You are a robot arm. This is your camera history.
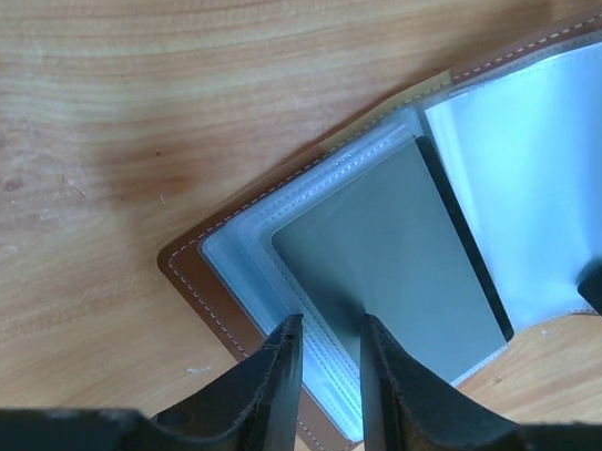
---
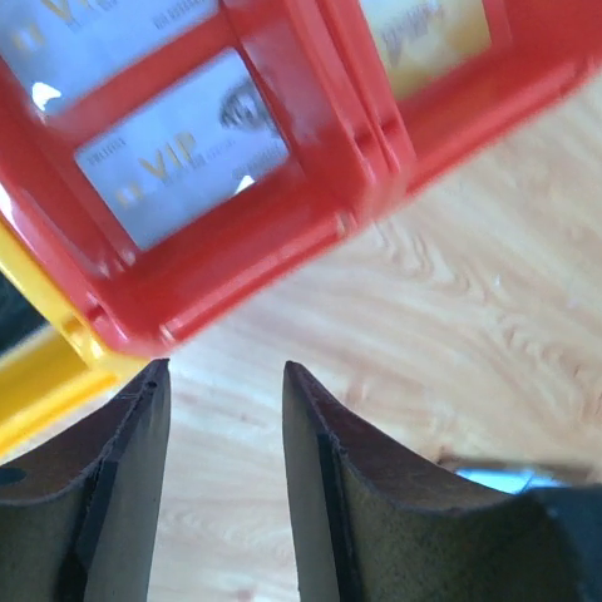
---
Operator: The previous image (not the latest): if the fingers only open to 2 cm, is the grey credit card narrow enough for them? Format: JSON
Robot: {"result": false}
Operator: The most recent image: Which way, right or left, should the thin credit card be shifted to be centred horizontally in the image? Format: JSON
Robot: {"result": "right"}
